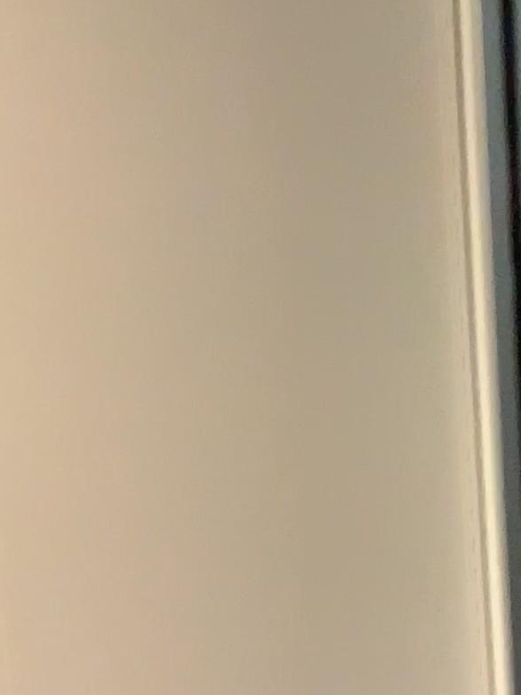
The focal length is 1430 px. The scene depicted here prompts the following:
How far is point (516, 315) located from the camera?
2069 mm

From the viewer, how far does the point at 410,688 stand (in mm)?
2203

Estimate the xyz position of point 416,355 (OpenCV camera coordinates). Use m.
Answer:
(0.23, 0.01, 2.14)

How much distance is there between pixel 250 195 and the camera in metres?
2.08

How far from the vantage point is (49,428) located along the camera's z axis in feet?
6.85

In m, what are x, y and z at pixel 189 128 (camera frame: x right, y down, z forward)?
(-0.10, -0.31, 2.06)

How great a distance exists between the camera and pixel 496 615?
219 cm

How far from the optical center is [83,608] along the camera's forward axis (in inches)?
83.8

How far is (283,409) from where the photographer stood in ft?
6.98

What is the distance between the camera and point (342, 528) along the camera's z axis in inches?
85.1

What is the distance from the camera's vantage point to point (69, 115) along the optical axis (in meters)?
2.04
